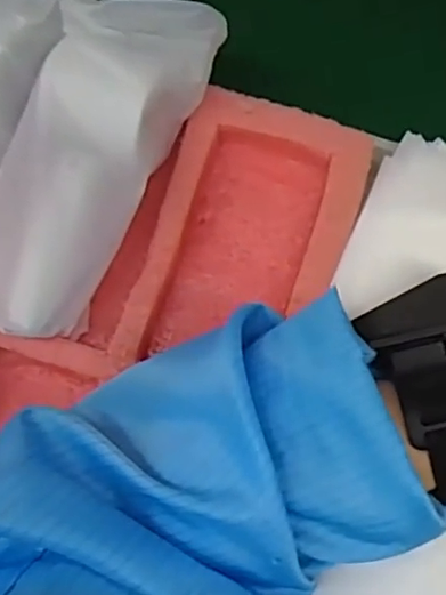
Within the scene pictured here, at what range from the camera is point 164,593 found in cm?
24.9

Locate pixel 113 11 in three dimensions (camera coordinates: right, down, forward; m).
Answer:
(-0.053, -0.139, 0.341)

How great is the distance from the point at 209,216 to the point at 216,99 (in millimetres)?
63

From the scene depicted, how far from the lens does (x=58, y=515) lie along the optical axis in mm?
243

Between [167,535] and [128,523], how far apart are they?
2.1 centimetres

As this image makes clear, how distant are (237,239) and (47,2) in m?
0.150

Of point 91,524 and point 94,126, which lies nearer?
point 91,524

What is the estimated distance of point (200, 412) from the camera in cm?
28.8

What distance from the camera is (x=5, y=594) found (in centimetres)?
23.4

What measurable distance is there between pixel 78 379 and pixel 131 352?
0.036 meters

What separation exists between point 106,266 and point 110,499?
13.5cm

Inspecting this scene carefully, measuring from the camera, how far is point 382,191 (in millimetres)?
361

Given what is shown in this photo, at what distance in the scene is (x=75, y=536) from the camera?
0.241 m

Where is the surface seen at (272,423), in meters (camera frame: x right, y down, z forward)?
(0.022, 0.056, 0.290)

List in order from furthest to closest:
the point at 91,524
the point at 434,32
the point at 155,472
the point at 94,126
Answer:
the point at 434,32 > the point at 94,126 > the point at 155,472 > the point at 91,524

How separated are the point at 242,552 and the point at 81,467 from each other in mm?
76

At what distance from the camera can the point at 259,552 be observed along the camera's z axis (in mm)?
270

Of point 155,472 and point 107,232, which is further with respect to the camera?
point 107,232

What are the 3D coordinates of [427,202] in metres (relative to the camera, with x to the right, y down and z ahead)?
(0.110, -0.050, 0.358)

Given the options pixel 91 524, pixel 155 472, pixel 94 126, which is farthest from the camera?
pixel 94 126

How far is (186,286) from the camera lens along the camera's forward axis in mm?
377

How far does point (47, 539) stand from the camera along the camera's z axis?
23.8 cm

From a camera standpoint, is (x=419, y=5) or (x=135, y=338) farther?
(x=419, y=5)
